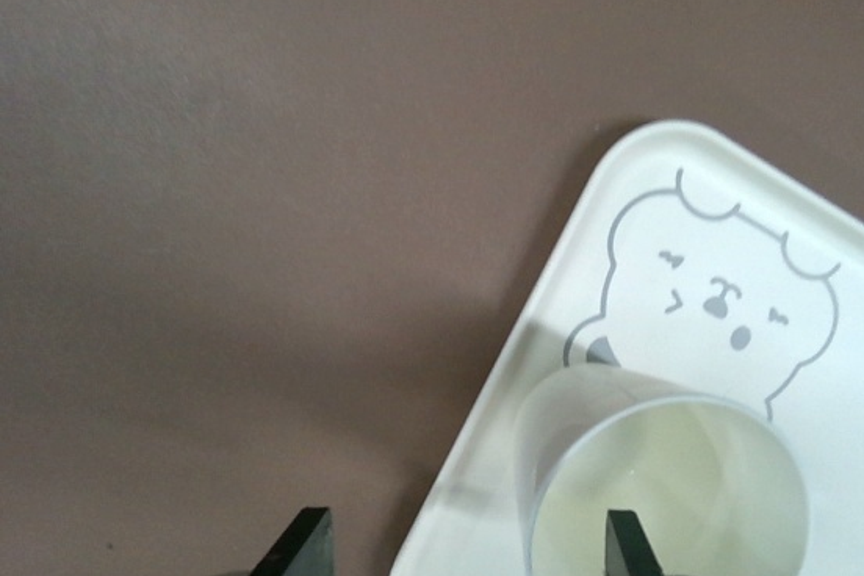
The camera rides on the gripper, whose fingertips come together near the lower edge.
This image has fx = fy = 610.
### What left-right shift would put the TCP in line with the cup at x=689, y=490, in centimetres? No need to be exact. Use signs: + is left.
-7

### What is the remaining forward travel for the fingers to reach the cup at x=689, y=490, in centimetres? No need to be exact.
4

